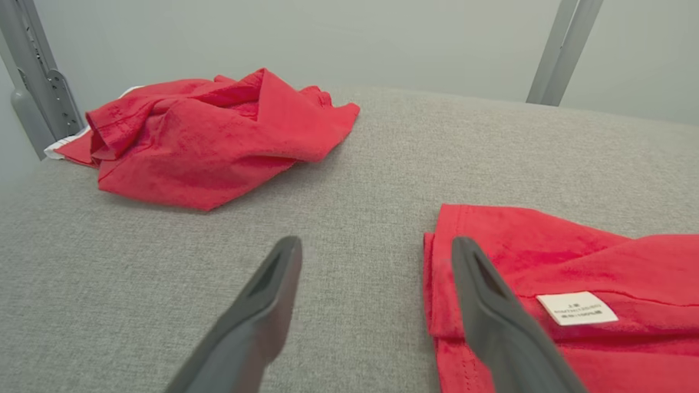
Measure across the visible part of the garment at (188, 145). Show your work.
Real size ≈ 23.1 cm
Endpoints: (72, 161), (352, 124)
Size in pixels = √((352 − 72)² + (161 − 124)²) = 282 px
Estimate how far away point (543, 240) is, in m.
0.23
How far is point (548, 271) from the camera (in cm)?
21.1
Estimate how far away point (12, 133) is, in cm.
63.1
